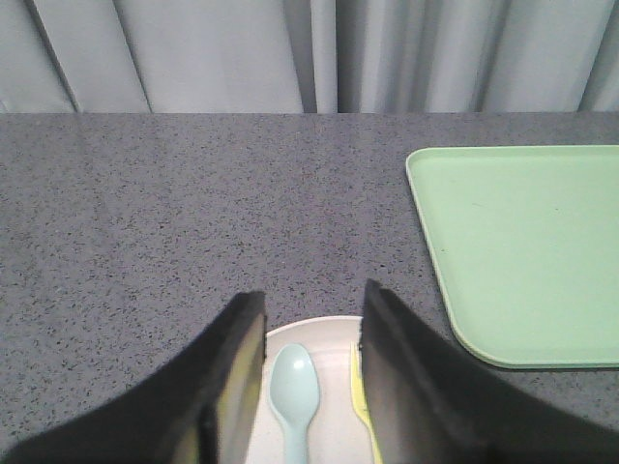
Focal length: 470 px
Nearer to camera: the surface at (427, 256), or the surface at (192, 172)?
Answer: surface at (427, 256)
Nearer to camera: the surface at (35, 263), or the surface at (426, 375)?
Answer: surface at (426, 375)
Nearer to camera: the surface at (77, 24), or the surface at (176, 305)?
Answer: surface at (176, 305)
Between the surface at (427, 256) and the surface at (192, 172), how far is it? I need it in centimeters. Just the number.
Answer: 25.9
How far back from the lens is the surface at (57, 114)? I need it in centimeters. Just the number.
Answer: 60.3
